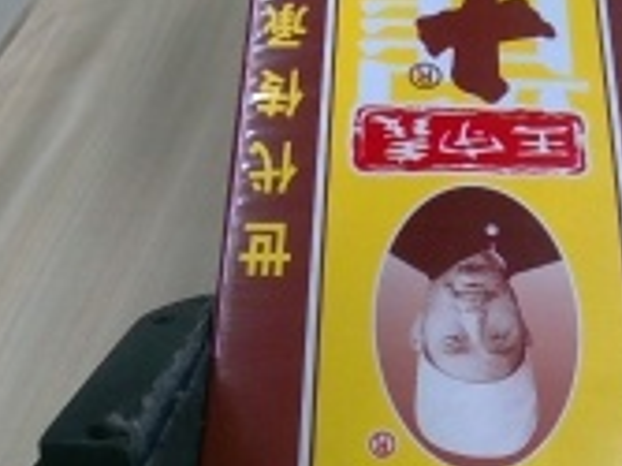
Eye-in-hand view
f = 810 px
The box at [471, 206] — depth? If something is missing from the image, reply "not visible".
approximately 8.7 centimeters

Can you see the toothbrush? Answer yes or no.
no

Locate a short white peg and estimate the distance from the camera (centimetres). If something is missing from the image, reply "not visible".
not visible

